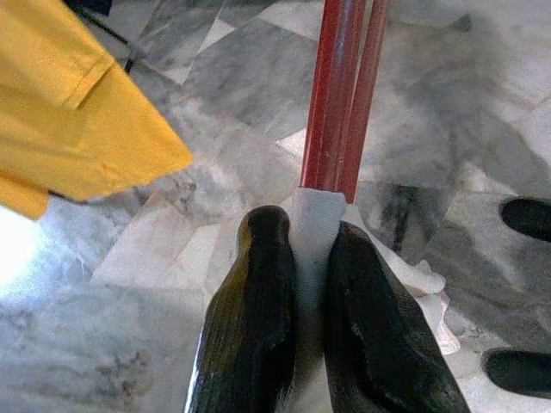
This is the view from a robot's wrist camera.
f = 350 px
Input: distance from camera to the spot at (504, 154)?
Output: In this image, the depth of the spot at (504, 154) is roughly 71.9 cm.
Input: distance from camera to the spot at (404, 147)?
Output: In this image, the depth of the spot at (404, 147) is roughly 79.0 cm.
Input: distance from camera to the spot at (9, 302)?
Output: In this image, the depth of the spot at (9, 302) is roughly 106.5 cm.
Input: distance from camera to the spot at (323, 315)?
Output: In this image, the depth of the spot at (323, 315) is roughly 7.5 cm.
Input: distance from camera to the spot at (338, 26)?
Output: In this image, the depth of the spot at (338, 26) is roughly 7.5 cm.
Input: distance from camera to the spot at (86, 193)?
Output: In this image, the depth of the spot at (86, 193) is roughly 78.5 cm.
